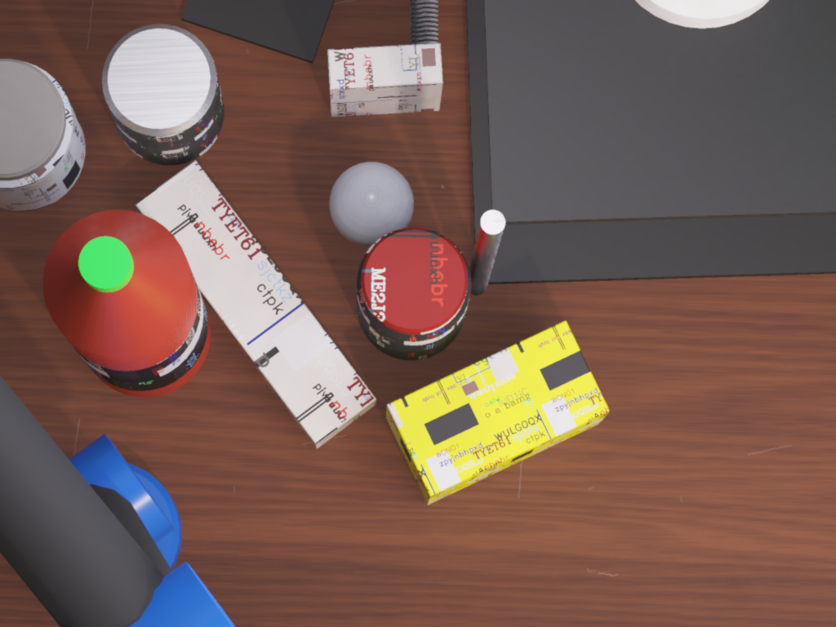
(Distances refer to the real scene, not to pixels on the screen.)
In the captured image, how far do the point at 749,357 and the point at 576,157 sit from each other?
302mm

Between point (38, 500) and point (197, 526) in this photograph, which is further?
point (197, 526)

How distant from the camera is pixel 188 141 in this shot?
1.91m

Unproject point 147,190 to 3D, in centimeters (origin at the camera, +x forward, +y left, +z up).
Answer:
(197.6, 18.4, 8.3)

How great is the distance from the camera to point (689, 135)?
172.7 cm

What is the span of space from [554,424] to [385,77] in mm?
252

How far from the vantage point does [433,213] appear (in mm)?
1977

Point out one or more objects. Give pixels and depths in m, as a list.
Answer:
- bottle (128, 302): 1.687 m
- box (496, 412): 1.874 m

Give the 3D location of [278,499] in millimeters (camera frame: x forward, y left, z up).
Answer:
(1949, 93, -124)

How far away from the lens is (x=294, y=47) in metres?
1.99

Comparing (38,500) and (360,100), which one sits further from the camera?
(360,100)

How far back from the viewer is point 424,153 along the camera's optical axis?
1983mm

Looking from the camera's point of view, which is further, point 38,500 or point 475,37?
point 475,37

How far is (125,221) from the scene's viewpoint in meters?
1.72

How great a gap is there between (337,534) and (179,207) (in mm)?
242

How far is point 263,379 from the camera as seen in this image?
196.0cm

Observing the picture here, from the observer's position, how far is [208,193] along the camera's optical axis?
6.363 ft

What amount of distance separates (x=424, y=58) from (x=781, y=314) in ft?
0.99
